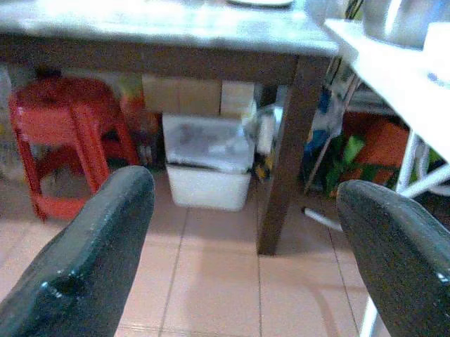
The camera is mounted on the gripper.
the table leg at column 300, row 104 width:
65mm
depth order the red stool vs the table leg at column 300, row 104 - farther:
the red stool
